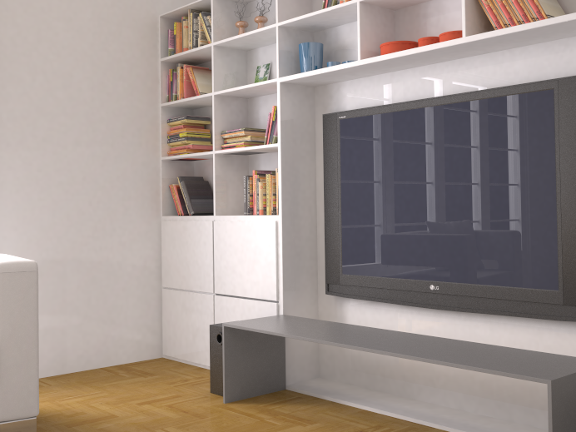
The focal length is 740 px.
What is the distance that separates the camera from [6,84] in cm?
467

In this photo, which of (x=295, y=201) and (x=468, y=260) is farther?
(x=295, y=201)

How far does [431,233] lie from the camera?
3767mm

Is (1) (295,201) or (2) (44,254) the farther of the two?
(2) (44,254)

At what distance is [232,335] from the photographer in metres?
4.11

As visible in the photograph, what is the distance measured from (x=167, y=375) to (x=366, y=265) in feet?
5.15

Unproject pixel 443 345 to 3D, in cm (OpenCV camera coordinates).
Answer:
(69, 58, 329)

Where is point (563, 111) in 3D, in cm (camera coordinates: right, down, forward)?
(121, -46, 320)

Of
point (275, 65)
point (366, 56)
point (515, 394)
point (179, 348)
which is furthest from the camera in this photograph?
point (179, 348)

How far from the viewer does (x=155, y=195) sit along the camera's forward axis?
17.6ft

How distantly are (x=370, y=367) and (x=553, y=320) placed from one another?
121 cm

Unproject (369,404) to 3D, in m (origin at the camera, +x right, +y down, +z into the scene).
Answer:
(0.43, 0.99, 3.91)

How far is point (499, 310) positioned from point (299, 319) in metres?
1.16

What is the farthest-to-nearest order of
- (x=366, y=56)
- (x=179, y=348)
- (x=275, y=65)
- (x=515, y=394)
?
(x=179, y=348)
(x=275, y=65)
(x=366, y=56)
(x=515, y=394)

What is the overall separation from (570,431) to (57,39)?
389cm

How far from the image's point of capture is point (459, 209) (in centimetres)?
363

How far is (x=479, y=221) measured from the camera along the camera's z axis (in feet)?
11.6

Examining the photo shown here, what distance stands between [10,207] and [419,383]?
2718 millimetres

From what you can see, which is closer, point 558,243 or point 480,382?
point 558,243

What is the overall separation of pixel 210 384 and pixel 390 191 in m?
1.53

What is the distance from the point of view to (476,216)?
3.56 metres

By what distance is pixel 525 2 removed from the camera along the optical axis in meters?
3.16

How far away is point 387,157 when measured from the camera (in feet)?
13.1
